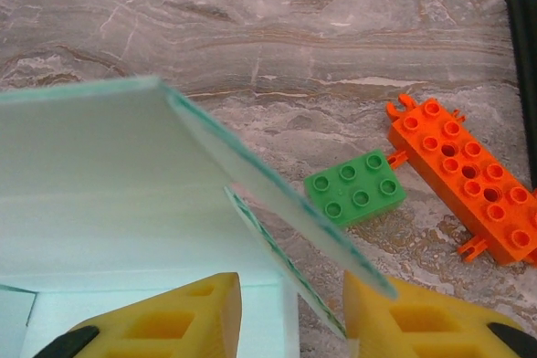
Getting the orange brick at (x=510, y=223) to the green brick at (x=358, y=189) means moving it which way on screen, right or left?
left
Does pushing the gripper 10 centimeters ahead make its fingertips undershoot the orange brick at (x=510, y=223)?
nope
